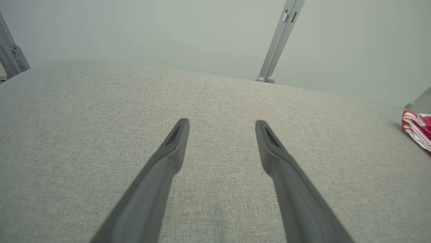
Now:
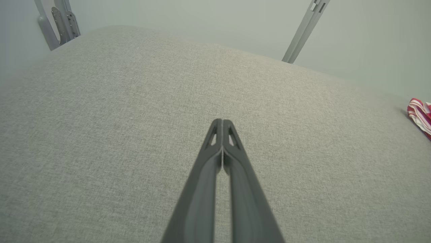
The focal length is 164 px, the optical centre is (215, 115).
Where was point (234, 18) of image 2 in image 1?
[202, 35]
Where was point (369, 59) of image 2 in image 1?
[348, 65]
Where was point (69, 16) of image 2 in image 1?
[13, 49]
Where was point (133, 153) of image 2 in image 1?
out of view
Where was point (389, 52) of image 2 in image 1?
[366, 55]
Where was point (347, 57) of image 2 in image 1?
[326, 65]
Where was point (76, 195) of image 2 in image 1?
out of view
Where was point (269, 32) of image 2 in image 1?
[242, 47]
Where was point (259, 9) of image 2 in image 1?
[228, 24]
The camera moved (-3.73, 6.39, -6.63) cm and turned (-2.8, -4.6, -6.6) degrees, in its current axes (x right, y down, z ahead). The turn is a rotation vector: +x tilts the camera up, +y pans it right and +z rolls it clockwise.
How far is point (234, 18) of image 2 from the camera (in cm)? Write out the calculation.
Same point in image 1: (202, 35)
Lens distortion: small
Without the rotation = (202, 35) rotated by (2.8, 4.6, 6.6) degrees = (225, 25)
Shift in x = 225 - 234 = -9 px, too small to triangulate
Depth by eye ≈ 58.8 cm
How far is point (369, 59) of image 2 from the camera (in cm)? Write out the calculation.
Same point in image 1: (348, 65)
Lens distortion: too large to triangulate
Depth by eye ≈ 66.4 cm
